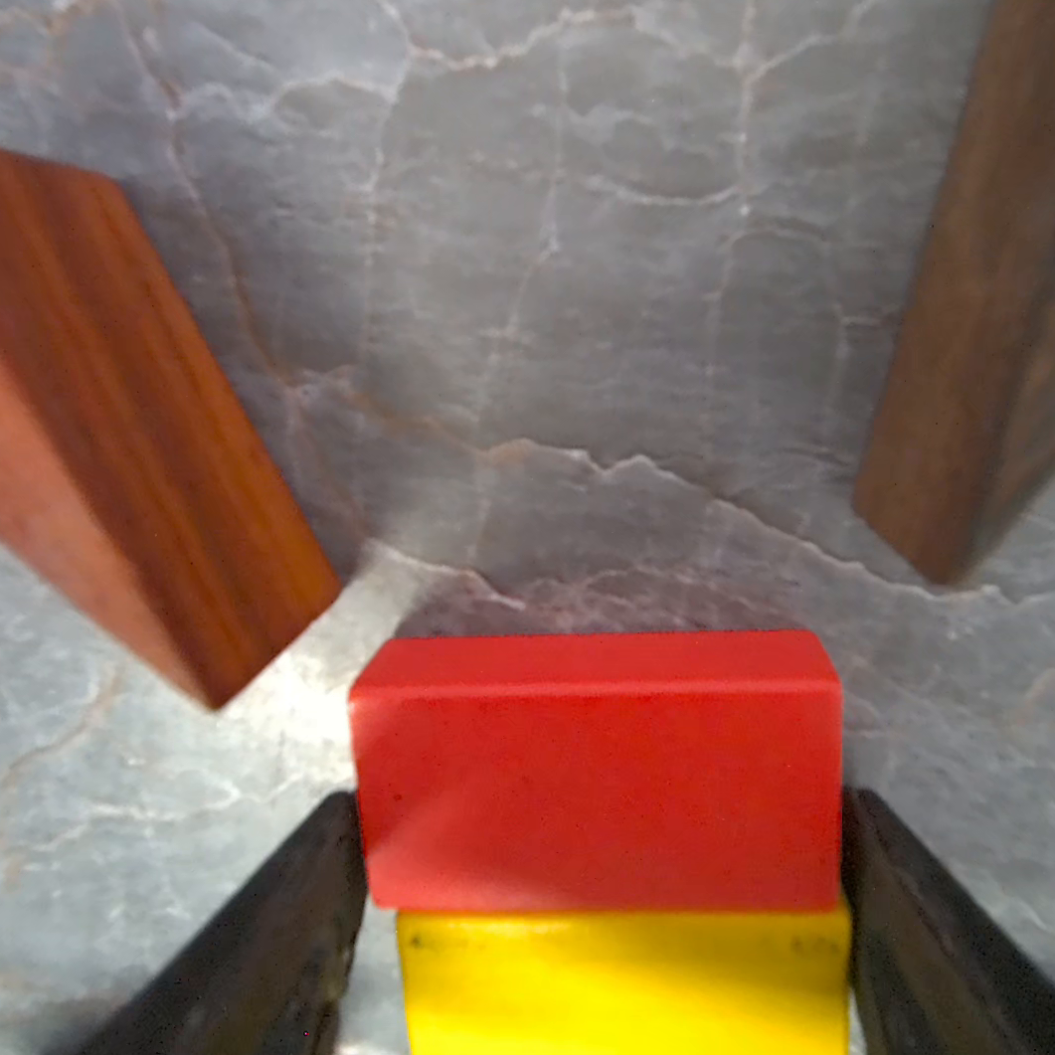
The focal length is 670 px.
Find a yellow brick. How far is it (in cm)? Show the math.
Location: (625, 991)
Edge pixels: (404, 983), (848, 983)
Size in the image = 848 − 404 = 444 px
Actual size ≈ 5.6 cm
Distance = focal length × actual size ÷ size in the image = 670 × 5.6 ÷ 444 = 8.5 cm
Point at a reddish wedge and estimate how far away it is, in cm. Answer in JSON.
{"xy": [16, 392], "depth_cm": 6.3}
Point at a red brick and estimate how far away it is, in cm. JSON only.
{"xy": [595, 764], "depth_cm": 8.0}
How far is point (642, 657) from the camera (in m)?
0.08
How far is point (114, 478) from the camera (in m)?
0.07
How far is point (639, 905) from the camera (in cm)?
8.3
